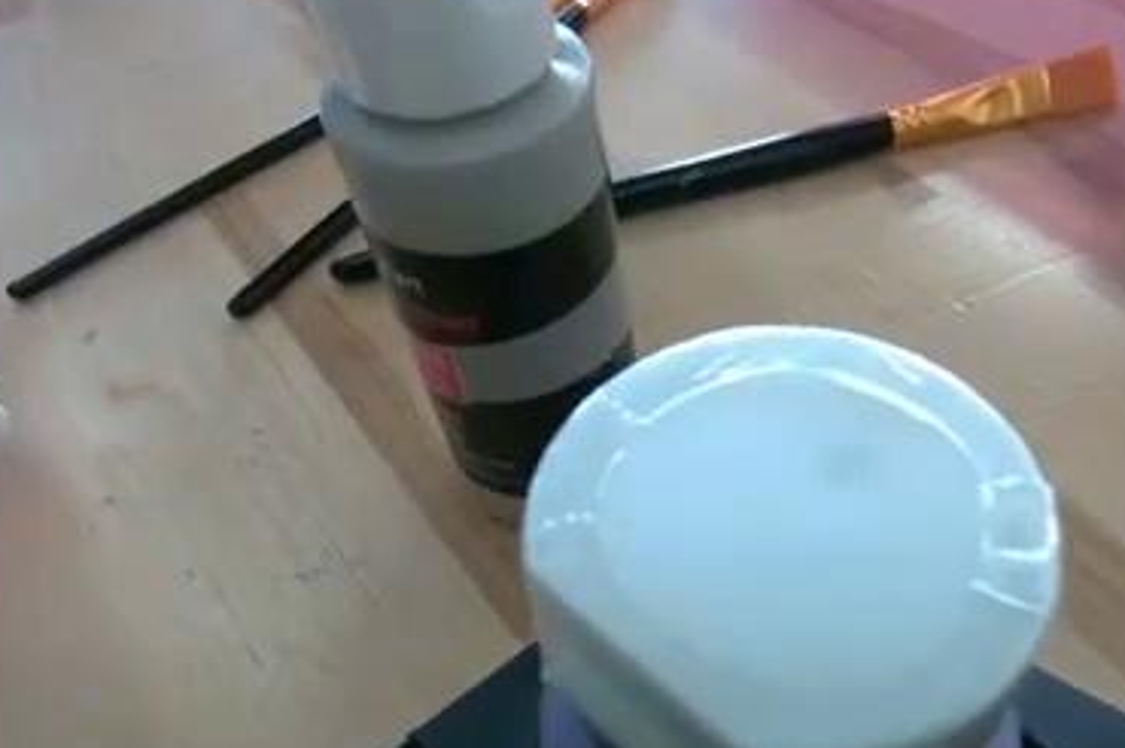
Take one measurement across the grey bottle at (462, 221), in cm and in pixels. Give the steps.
Physical size ≈ 3.1 cm
Edges: (369, 236), (610, 198)
Size in the image = sqrt((610 - 369)^2 + (236 - 198)^2) = 244 px
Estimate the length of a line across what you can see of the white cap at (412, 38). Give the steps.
Physical size ≈ 2.4 cm
Edges: (326, 38), (551, 38)
Size in the image = 551 - 326 = 225 px
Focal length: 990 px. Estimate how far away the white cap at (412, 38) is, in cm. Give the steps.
Distance from the camera = focal length * physical size / size in the image = 990 * 2.4 / 225 = 10.6 cm
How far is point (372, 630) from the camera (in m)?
0.161
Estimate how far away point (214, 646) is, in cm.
16.1
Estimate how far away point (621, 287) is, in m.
0.145
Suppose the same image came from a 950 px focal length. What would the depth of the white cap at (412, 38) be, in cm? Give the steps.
Distance from the camera = focal length * physical size / size in the image = 950 * 2.4 / 225 = 10.1 cm
